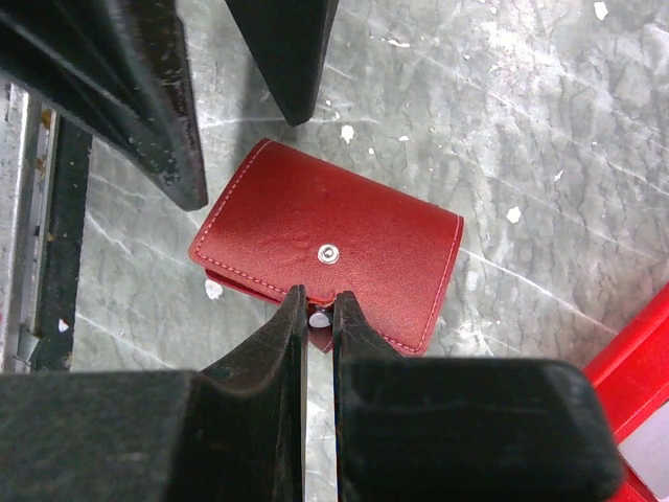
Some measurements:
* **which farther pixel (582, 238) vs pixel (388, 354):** Pixel (582, 238).
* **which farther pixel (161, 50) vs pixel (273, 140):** Pixel (273, 140).
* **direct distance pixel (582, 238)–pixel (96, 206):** 253 mm.
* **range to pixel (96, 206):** 215 mm.
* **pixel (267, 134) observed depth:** 212 mm.
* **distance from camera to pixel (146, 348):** 216 mm.
